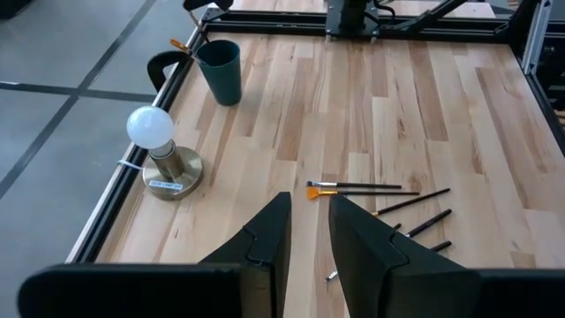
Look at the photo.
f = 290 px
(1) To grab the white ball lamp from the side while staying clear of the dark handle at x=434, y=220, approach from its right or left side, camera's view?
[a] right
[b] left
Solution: [b]
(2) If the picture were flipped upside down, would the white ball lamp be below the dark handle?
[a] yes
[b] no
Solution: [a]
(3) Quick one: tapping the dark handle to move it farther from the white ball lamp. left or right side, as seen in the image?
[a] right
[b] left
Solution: [b]
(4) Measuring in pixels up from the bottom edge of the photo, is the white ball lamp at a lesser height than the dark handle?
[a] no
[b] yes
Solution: [a]
